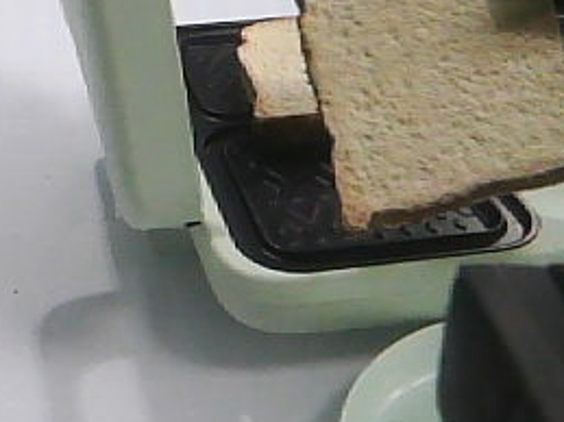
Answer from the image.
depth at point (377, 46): 436 mm.
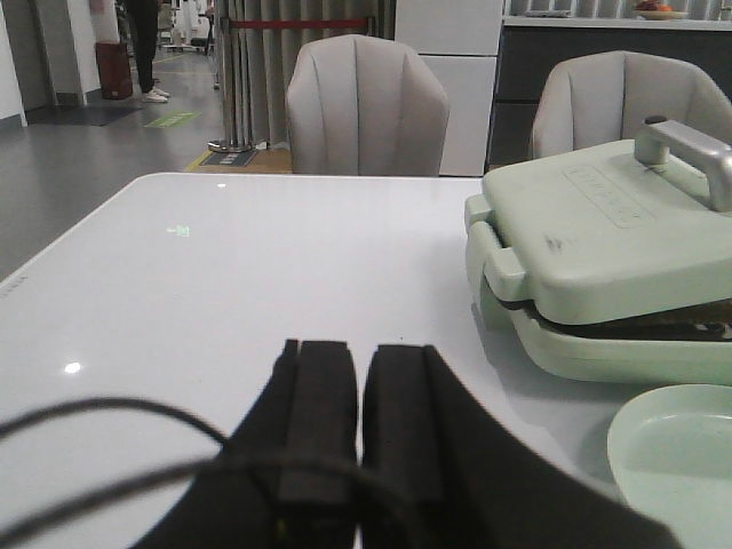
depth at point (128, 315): 497 mm.
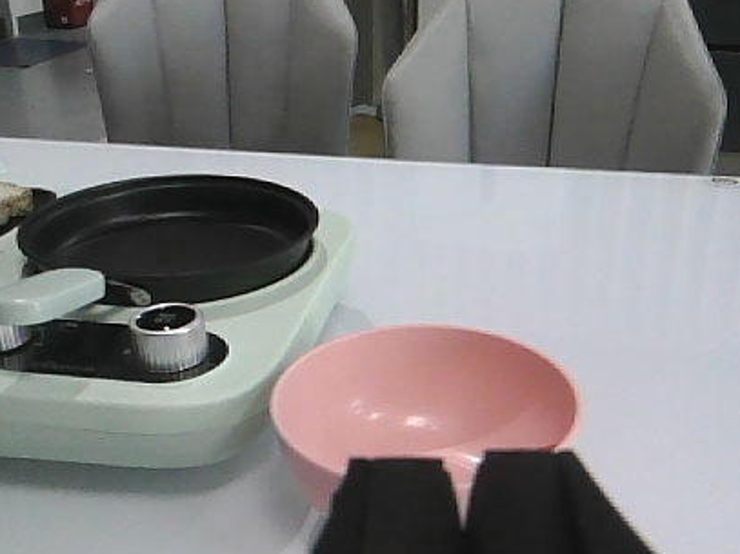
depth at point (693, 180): 857 mm.
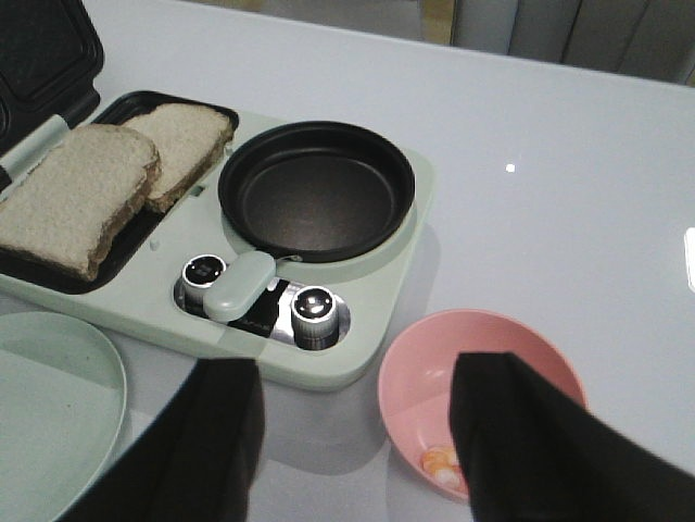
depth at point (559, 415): 85 mm.
